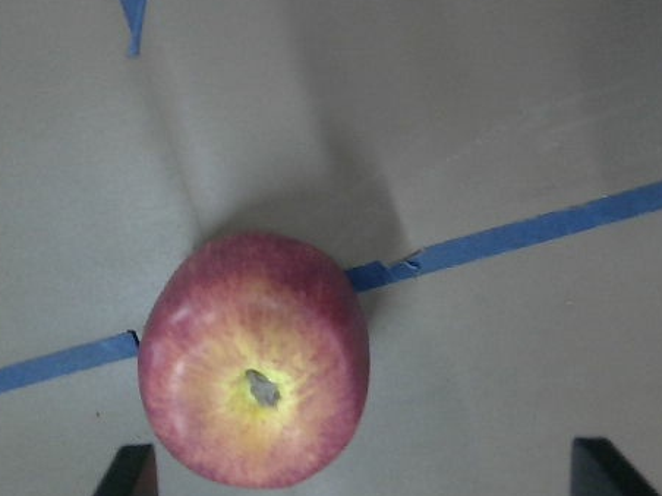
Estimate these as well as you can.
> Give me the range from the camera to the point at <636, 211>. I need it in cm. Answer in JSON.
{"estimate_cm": 24}
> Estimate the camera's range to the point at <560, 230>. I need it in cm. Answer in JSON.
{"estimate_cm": 24}
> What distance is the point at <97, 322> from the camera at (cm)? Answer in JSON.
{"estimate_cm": 25}
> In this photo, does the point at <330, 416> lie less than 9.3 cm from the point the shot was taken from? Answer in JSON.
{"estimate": false}
